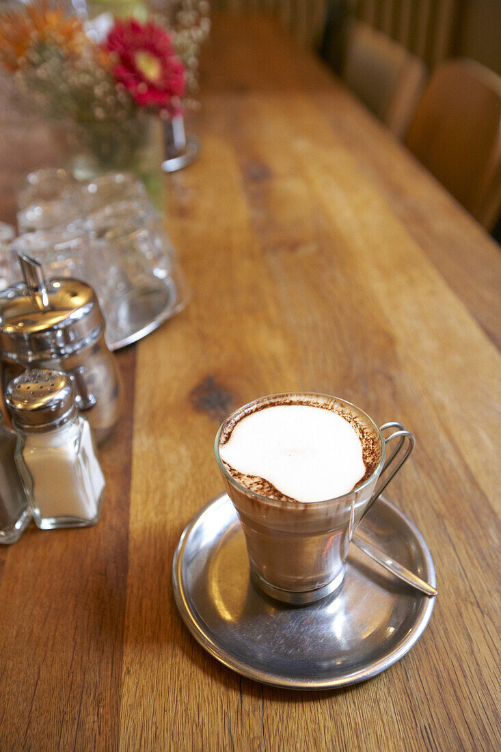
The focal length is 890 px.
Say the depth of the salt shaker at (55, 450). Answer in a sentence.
In this image, the depth of the salt shaker at (55, 450) is roughly 49.1 cm.

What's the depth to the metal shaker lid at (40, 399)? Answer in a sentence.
In camera coordinates, the metal shaker lid at (40, 399) has a depth of 46.8 cm.

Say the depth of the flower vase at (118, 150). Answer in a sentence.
Relative to the camera, the flower vase at (118, 150) sits at a depth of 88.4 cm.

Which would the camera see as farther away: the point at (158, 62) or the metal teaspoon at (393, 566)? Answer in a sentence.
Comparing the point at (158, 62) with the metal teaspoon at (393, 566), the object at greater depth is the point at (158, 62).

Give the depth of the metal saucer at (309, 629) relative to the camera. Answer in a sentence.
From the viewpoint of this photo, the metal saucer at (309, 629) is 45.9 cm away.

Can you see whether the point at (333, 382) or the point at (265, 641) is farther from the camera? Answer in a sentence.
Of the point at (333, 382) and the point at (265, 641), the camera is farther from the point at (333, 382).

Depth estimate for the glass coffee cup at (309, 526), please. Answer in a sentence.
The scene depth at the glass coffee cup at (309, 526) is 42.6 cm.

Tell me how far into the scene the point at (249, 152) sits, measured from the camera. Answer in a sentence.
The scene depth at the point at (249, 152) is 107.2 cm.

